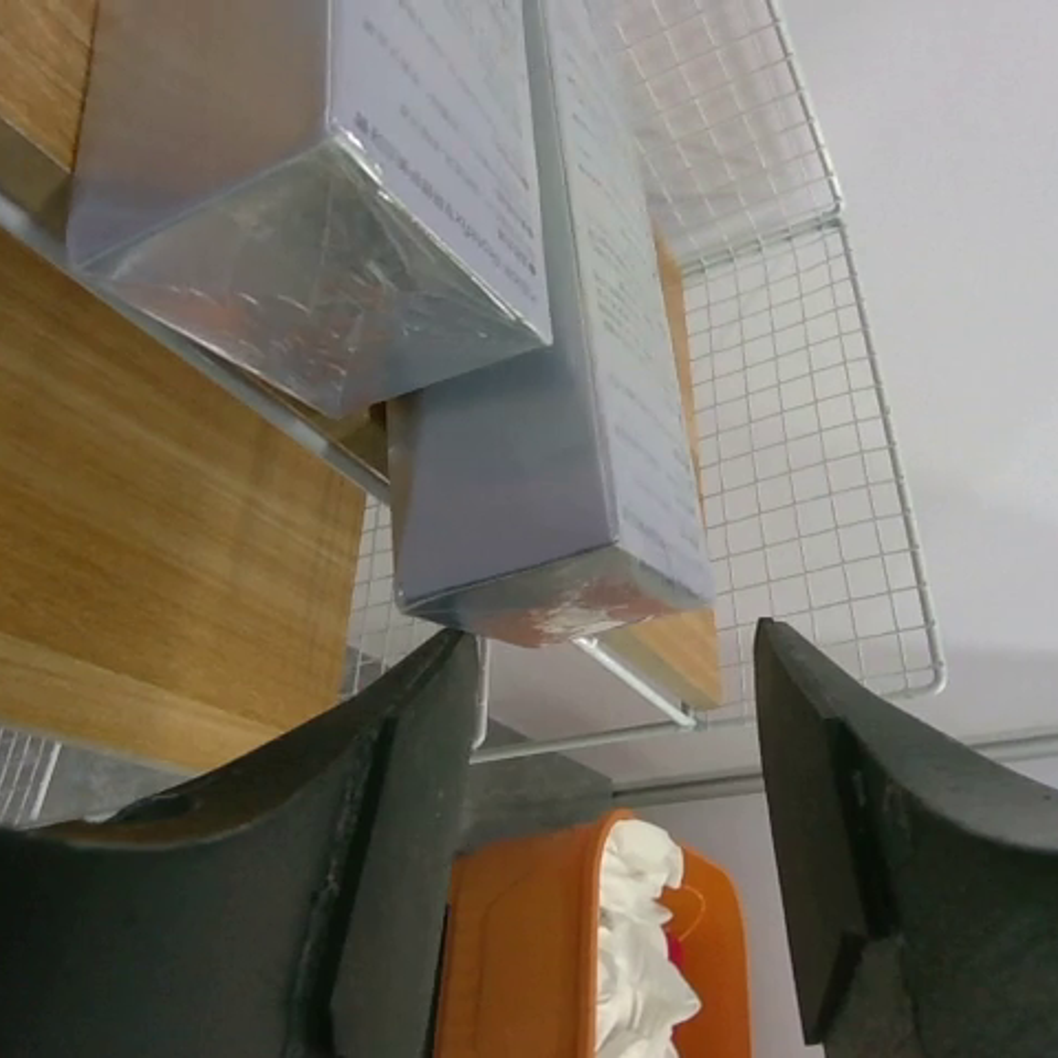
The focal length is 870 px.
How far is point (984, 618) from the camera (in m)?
0.722
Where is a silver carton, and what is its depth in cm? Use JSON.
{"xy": [305, 188], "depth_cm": 8.5}
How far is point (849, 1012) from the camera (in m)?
0.086
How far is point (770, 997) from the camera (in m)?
0.976
